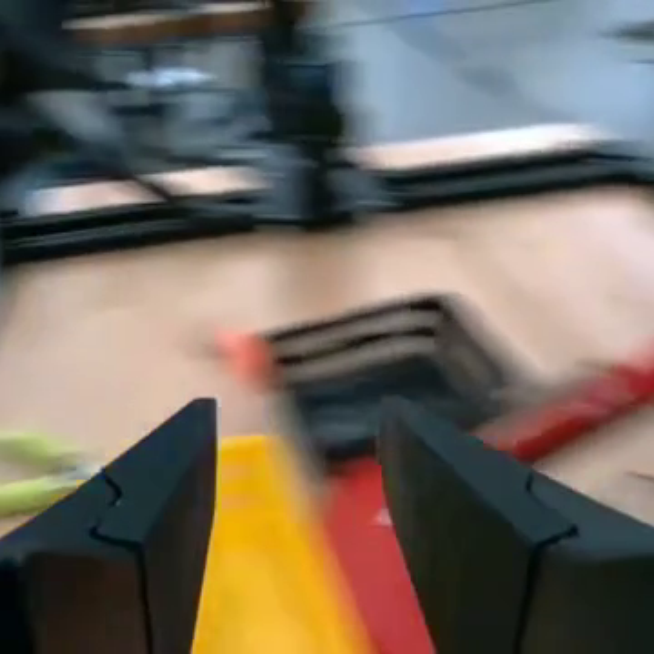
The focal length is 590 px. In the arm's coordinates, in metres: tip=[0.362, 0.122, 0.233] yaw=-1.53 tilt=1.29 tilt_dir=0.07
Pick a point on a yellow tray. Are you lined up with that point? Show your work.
Yellow tray: at (277, 609)
Where the gripper would land if it went straight down: below the image
Error right in the image ≈ -0.023 m
Error up in the image ≈ 0.090 m
Image right, in the arm's axes = (cos(yaw), sin(yaw)) = (cos(-1.53), sin(-1.53)) = (0.041, -0.999)
Image up, in the arm's axes = (-sin(yaw), cos(yaw)) = (0.999, 0.041)
Move = error right × image right + error up × image up = -0.023 × (0.041, -0.999) + 0.090 × (0.999, 0.041) = (0.089, 0.027) m
Target = tip + move = (0.362, 0.122) + (0.089, 0.027) = (0.451, 0.149) m
Distance to move = √(0.089² + 0.027²) = 0.093 m
Lined up (within 0.02 m)? 0.093 ≥ 0.02, so no
